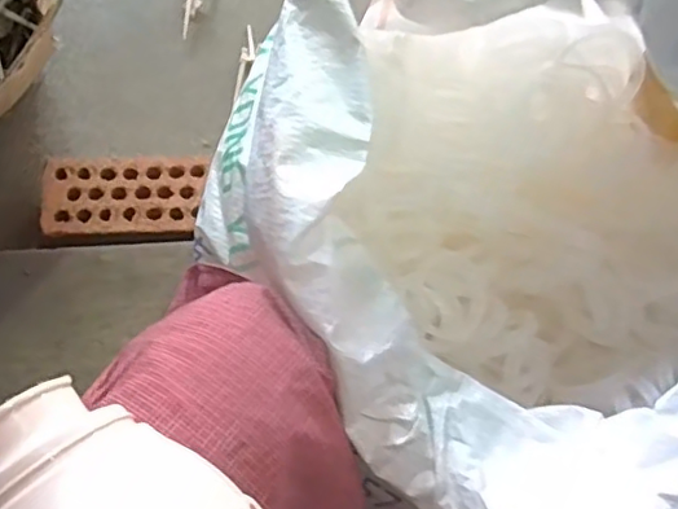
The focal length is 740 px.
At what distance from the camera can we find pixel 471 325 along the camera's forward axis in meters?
0.543

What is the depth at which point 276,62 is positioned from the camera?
44.9 cm

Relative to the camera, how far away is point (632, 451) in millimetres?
472

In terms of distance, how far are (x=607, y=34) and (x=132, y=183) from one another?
607 millimetres

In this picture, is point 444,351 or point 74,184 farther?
point 74,184

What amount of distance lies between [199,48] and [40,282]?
1.651 ft

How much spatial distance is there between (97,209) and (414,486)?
0.633 metres

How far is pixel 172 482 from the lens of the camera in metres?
0.287

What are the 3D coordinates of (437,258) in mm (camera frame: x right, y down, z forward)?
(68, 4, 561)

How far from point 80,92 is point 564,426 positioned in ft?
2.929

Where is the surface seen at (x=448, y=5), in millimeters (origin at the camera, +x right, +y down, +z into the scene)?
(66, -157, 499)

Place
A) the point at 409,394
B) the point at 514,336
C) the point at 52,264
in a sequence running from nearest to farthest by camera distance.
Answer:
the point at 409,394
the point at 514,336
the point at 52,264

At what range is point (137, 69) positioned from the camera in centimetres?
114.9

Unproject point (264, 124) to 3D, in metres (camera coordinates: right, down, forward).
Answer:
(-0.047, -0.078, 0.450)

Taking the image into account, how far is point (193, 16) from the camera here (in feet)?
3.912

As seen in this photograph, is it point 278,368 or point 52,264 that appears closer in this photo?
point 278,368

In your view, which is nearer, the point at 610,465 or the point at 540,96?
the point at 610,465

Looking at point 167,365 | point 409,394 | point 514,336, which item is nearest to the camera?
point 167,365

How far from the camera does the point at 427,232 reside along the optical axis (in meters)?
0.553

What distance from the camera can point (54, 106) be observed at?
1084mm

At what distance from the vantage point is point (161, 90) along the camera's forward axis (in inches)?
44.90

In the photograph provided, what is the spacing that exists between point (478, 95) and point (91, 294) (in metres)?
0.530

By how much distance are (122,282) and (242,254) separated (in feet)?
1.333
